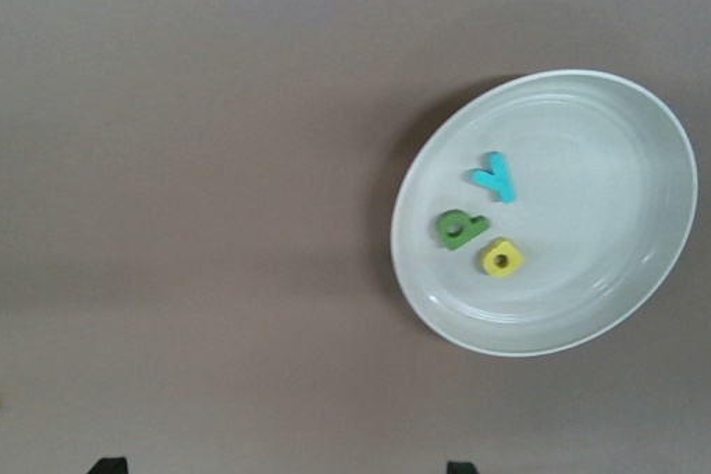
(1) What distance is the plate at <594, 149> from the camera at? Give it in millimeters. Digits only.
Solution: 348
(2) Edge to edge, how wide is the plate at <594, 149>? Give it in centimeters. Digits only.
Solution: 19.9
